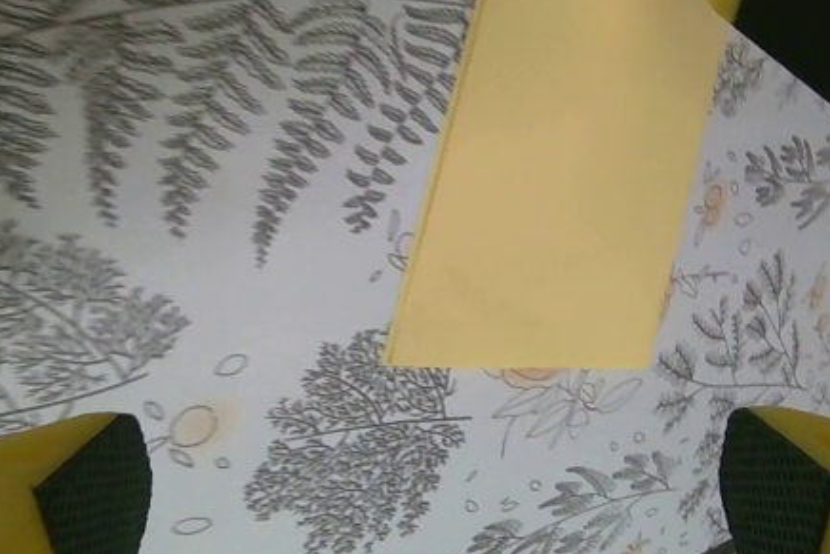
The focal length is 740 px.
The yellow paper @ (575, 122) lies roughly 114 millimetres from the fingertips.
